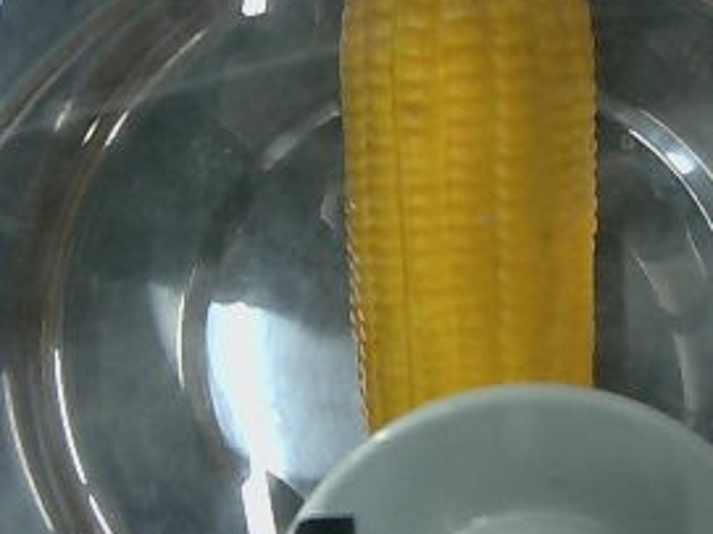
<question>Distance of the surface at (x=214, y=353) from camera < 200 millimeters?</question>
<answer>No</answer>
<question>What's the depth to the surface at (x=48, y=209)? I need it in mm. Digits only.</question>
<answer>236</answer>
<question>What distance separates the surface at (x=27, y=377) from the surface at (x=669, y=24)? I need it in mm. Digits only.</question>
<answer>149</answer>
<question>In terms of depth, which comes first from the camera: the surface at (x=709, y=511) or the surface at (x=27, y=377)?</question>
<answer>surface at (x=709, y=511)</answer>
<question>What's the 3D distance the surface at (x=709, y=511) to the surface at (x=214, y=353)? I need it in mm. Digits only.</question>
<answer>154</answer>
<question>Estimate the camera's range to the surface at (x=167, y=127). I need it in mm. Digits only.</question>
<answer>252</answer>
